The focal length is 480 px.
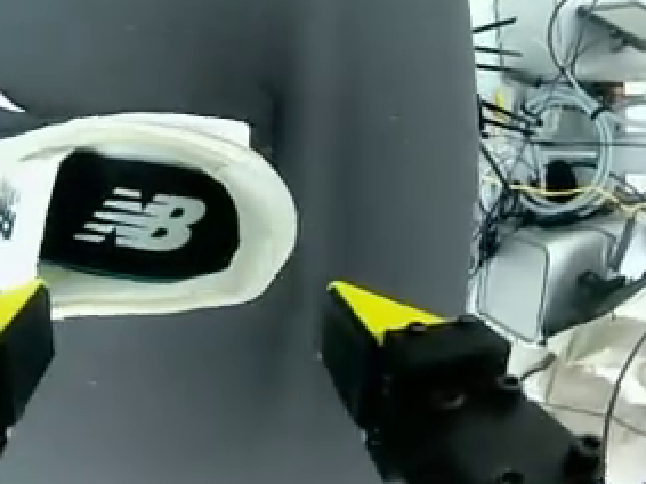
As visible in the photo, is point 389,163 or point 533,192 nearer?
point 389,163

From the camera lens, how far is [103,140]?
16.0cm

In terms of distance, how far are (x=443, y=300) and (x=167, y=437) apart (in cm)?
19.9

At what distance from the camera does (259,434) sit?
30.5cm

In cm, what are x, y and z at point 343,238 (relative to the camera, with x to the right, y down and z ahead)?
(1.2, -0.2, 28.8)

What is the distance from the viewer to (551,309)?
95.1cm

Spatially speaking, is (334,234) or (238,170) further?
(334,234)

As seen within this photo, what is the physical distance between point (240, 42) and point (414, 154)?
0.125 meters

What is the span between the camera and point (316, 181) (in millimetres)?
275

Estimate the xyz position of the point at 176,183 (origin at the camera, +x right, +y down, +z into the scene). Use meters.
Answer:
(-0.066, -0.026, 0.209)

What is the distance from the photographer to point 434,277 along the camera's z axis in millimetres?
315

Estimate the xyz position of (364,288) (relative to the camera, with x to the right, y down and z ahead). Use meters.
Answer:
(0.026, 0.030, 0.300)

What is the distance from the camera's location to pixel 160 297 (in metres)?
0.180

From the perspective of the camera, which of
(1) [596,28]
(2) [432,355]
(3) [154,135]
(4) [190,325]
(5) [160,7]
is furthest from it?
(1) [596,28]

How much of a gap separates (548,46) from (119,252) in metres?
0.912

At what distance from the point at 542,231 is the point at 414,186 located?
81.7 centimetres

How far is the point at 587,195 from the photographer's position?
96.5cm

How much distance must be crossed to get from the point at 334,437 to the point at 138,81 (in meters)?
0.267

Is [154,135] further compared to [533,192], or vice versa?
[533,192]

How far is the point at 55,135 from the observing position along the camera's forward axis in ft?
0.488

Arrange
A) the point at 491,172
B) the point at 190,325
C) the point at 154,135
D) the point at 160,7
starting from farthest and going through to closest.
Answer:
the point at 491,172 > the point at 190,325 > the point at 160,7 > the point at 154,135

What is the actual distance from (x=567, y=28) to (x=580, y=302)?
57.0cm

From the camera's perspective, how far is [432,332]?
9.1 centimetres
